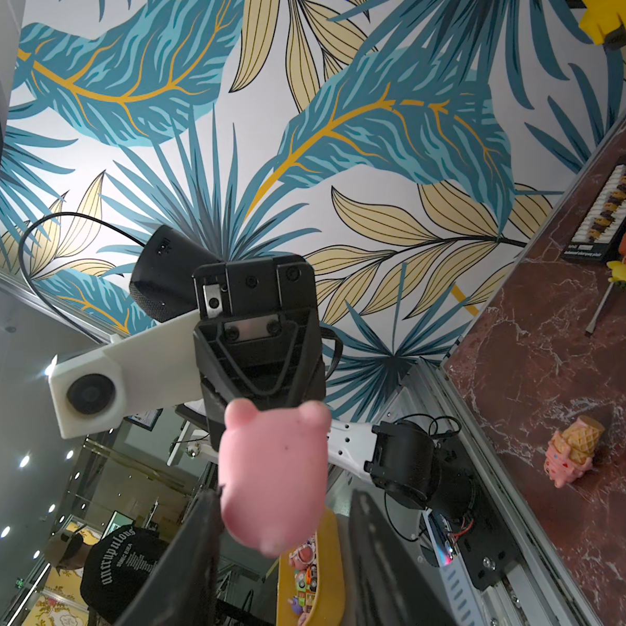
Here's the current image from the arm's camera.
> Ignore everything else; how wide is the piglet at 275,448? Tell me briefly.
Somewhere near 3 cm.
